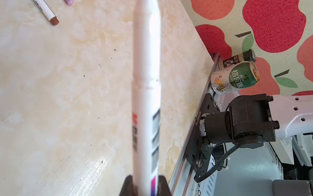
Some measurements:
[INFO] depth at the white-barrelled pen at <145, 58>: 2.2 in.
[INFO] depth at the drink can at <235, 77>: 20.1 in.
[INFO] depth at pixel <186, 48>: 19.9 in.
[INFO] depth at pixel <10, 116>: 7.4 in.
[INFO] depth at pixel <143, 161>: 2.7 in.
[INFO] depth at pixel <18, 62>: 7.9 in.
